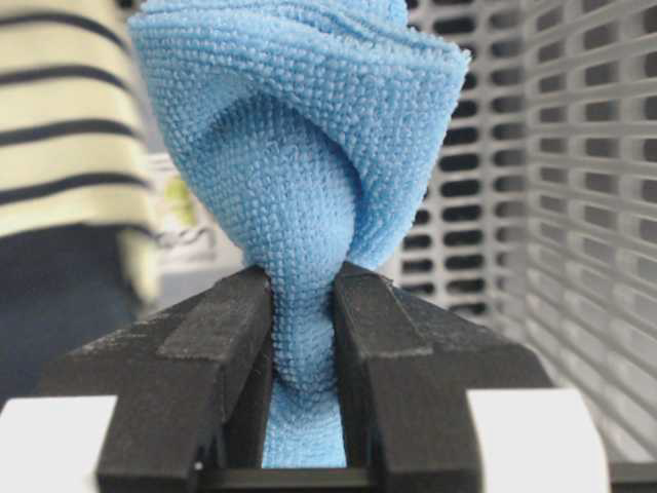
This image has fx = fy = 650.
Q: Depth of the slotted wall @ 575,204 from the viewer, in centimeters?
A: 29.0 cm
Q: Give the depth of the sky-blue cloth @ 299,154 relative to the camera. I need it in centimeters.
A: 12.9 cm
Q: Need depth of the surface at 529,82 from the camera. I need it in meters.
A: 0.320 m
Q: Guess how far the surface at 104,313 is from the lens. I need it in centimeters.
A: 27.3 cm
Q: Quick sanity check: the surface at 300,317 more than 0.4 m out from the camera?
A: no
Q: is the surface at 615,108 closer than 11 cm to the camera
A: no
